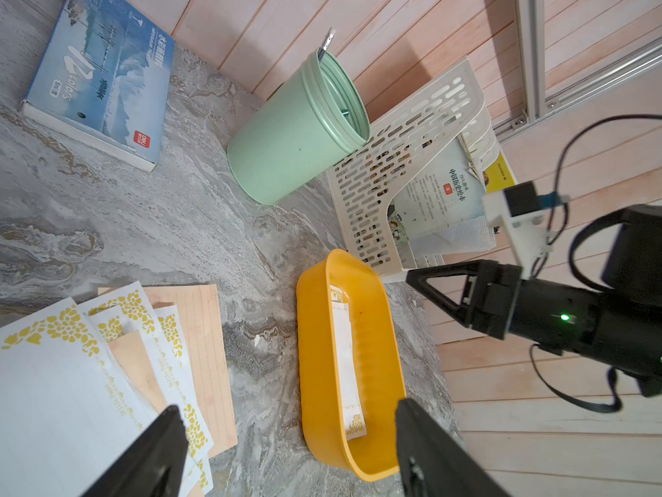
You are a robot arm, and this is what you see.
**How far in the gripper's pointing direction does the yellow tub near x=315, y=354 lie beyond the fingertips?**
Roughly 164 millimetres.

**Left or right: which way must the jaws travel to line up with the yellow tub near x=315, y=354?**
Going by the photo, right.

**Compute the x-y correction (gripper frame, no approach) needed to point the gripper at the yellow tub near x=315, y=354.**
The gripper should go 27 millimetres to the right and 142 millimetres down.

